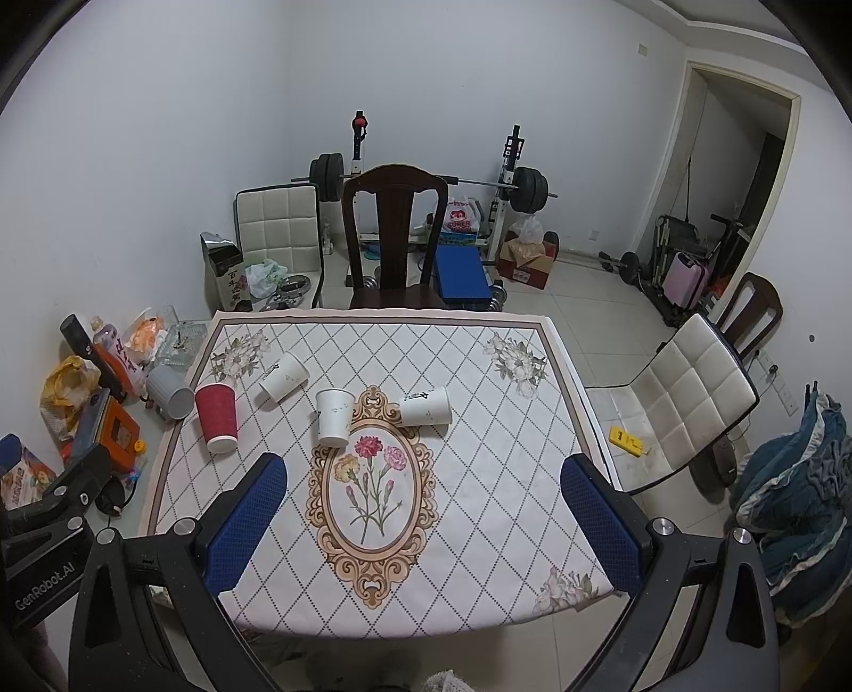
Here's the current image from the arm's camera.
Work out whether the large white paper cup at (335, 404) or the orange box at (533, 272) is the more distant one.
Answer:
The orange box.
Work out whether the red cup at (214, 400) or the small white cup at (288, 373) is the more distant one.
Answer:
The small white cup.
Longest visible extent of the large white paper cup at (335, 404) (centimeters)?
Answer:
10.4 cm.
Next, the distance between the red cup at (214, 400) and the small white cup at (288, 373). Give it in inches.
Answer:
6.2 in.
